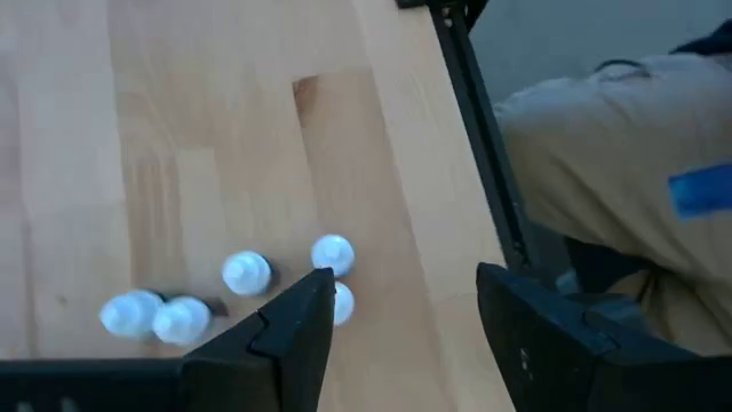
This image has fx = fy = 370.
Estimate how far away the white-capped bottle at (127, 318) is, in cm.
12.8
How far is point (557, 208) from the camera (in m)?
0.494
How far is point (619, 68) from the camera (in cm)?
47.7
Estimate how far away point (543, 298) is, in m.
0.080
